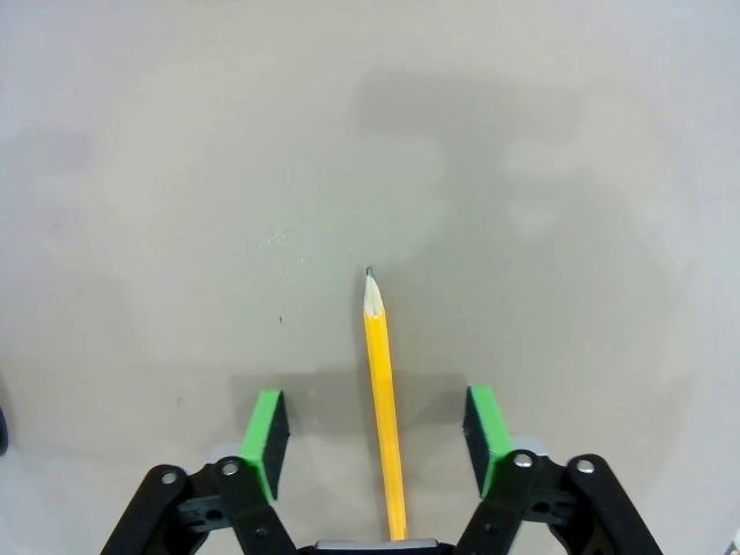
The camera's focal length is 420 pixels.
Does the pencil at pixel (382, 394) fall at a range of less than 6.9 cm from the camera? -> no
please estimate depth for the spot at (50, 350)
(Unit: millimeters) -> 159 mm
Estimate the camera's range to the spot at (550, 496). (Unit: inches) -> 3.6 in
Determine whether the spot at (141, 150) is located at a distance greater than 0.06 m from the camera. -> yes
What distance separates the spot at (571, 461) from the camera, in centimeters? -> 9.7 cm
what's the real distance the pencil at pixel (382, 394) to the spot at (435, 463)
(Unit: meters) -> 0.045 m
